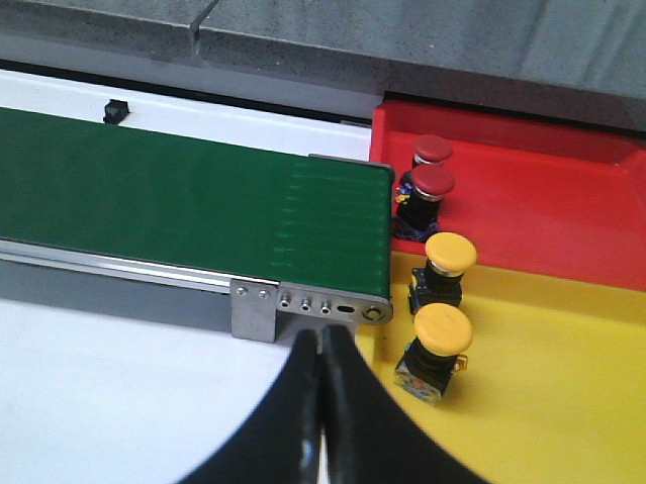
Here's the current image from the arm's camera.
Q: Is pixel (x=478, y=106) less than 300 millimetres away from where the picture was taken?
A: No.
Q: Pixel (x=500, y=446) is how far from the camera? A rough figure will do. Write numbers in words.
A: Three hundred forty-seven millimetres.
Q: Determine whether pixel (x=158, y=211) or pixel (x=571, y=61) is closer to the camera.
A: Pixel (x=158, y=211).
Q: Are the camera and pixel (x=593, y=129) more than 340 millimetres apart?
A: Yes.
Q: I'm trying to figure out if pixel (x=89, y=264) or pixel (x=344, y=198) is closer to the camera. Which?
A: Pixel (x=89, y=264).
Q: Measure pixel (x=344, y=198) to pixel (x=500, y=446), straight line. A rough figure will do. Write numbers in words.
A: Two hundred thirteen millimetres.
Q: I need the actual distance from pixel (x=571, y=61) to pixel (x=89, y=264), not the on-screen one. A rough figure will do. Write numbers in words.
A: Five hundred sixty-three millimetres.
